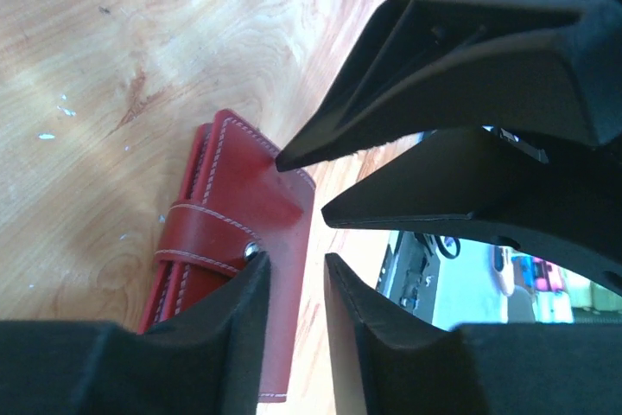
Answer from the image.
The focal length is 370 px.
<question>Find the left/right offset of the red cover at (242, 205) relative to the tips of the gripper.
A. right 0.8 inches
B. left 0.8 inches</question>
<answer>B</answer>
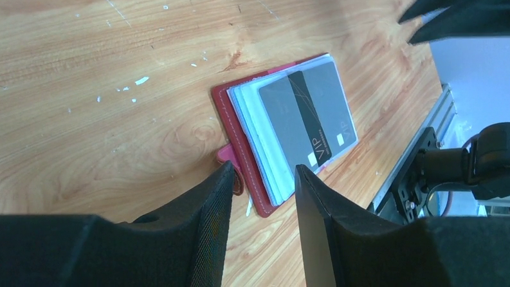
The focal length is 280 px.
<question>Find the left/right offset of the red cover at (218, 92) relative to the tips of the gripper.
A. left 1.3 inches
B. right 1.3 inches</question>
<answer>A</answer>
